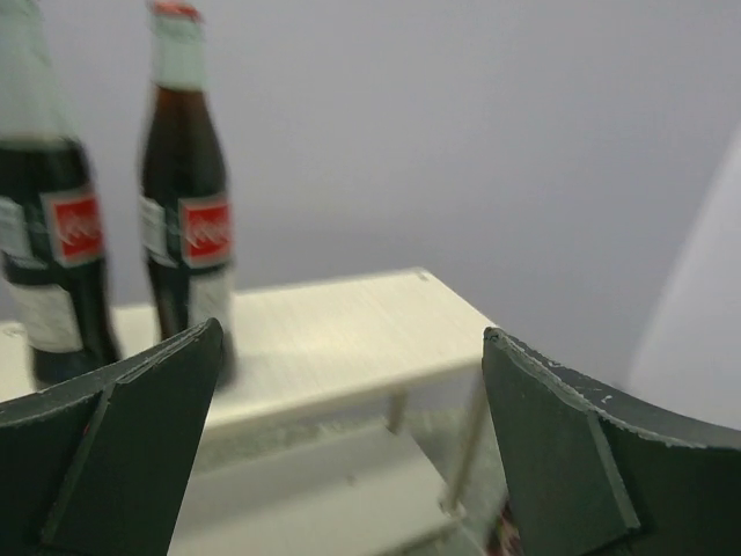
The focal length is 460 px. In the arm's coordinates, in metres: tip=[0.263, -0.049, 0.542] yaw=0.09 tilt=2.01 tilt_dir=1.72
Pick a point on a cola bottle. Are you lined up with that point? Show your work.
Cola bottle: pixel (186, 226)
Spot straight below the gripper: below the picture
Error right in the picture ≈ -0.116 m
Error up in the picture ≈ 0.159 m
Picture right, in the arm's axes = (cos(yaw), sin(yaw)) = (cos(0.09), sin(0.09)) = (0.996, 0.090)
Picture up, in the arm's axes = (-sin(yaw), cos(yaw)) = (-0.090, 0.996)
Move = error right * picture right + error up * picture up = -0.116 * (0.996, 0.090) + 0.159 * (-0.090, 0.996) = (-0.130, 0.148) m
Goal = tip + move = (0.263, -0.049) + (-0.130, 0.148) = (0.133, 0.099) m
Length of the move = sqrt((-0.130)^2 + 0.148^2) = 0.197 m
Lined up (within 0.02 m)? 0.197 >= 0.02, so no
